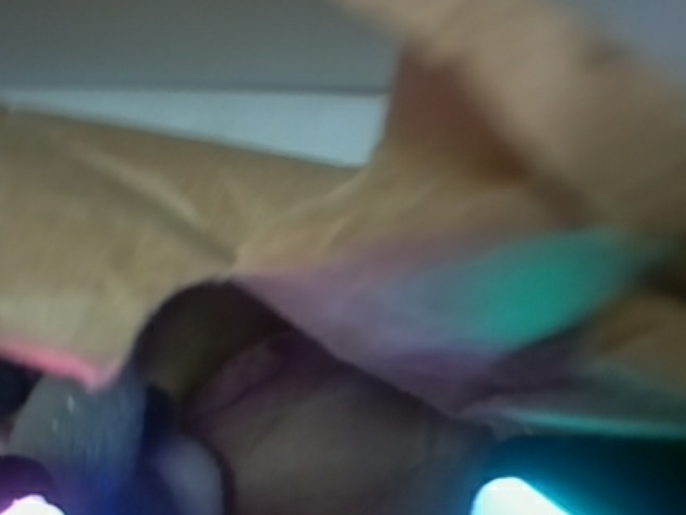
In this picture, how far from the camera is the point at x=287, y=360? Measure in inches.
5.0

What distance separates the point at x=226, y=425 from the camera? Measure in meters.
0.122

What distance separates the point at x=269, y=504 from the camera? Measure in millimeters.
122

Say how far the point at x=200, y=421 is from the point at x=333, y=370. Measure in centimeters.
3.3

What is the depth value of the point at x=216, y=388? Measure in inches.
4.8

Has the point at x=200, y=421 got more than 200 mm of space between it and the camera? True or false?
False.

